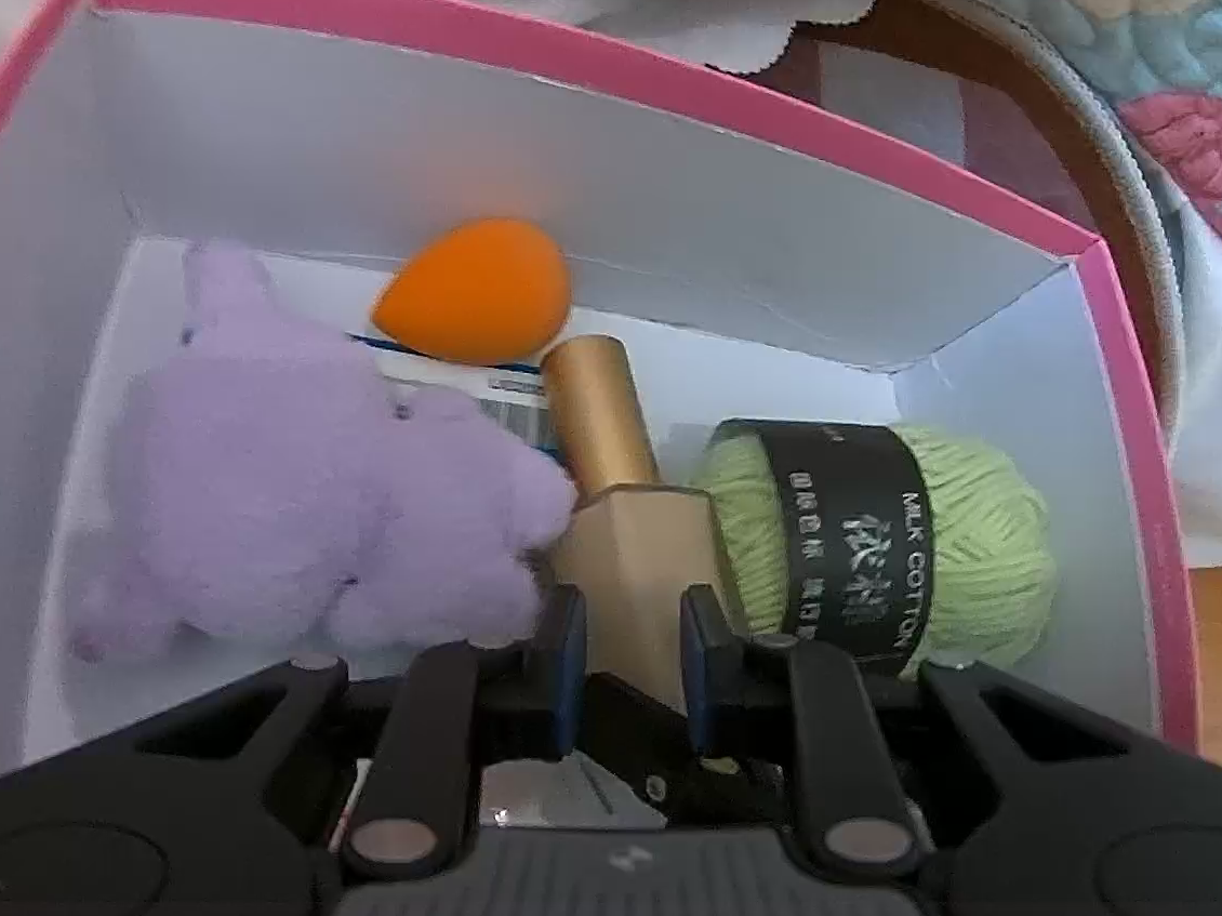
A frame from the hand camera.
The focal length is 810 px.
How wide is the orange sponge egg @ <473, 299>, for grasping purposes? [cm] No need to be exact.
Around 5 centimetres.
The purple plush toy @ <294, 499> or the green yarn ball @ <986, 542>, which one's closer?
The purple plush toy.
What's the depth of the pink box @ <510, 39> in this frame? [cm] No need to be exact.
Around 15 centimetres.
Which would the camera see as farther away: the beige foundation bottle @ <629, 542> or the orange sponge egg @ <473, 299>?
The orange sponge egg.
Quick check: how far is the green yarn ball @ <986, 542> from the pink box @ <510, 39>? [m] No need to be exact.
Around 0.16 metres.
